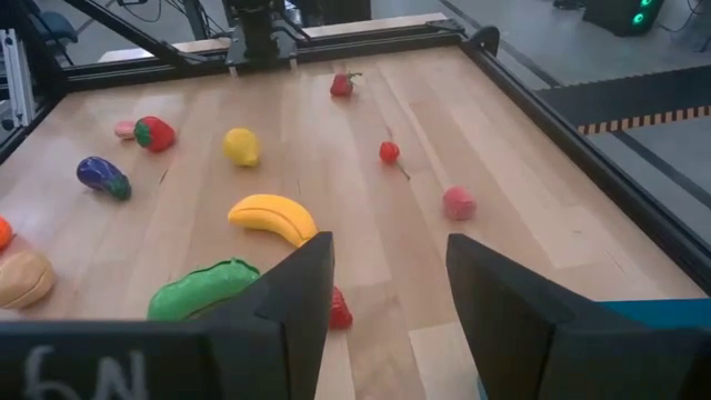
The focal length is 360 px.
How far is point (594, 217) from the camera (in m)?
0.355
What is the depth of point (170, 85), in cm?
63.3
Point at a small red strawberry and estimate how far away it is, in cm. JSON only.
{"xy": [341, 87], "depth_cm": 55.6}
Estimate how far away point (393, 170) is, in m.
0.425
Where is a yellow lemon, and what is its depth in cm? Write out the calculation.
Pixel: (240, 143)
Opposite edges: (241, 128), (241, 166)
Span in the image = 166 - 128 = 38 px
True span ≈ 4.5 cm
Depth = focal length · true span / span in the image = 360 · 4.5 / 38 = 42.6 cm
